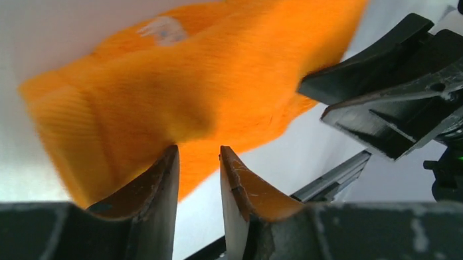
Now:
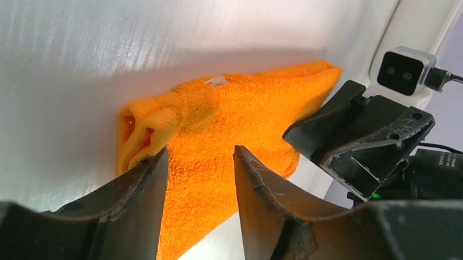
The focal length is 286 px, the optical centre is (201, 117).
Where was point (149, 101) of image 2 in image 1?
moved
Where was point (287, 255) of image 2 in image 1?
on the gripper
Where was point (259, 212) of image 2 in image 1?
on the gripper
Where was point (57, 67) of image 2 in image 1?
out of view
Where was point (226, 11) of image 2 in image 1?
out of view
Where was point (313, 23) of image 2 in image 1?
out of view
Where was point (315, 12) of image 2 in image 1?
out of view
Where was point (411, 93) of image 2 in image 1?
out of view
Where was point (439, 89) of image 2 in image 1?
out of view
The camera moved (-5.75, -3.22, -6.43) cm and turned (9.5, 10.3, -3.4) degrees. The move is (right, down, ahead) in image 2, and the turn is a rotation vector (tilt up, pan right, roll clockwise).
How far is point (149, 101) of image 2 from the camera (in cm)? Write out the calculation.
Match in image 1: it moved, so can't triangulate
Depth by eye: about 13.1 cm
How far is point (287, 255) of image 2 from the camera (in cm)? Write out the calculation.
Match in image 1: it moves with the camera, so can't triangulate
Depth by eye: about 5.8 cm
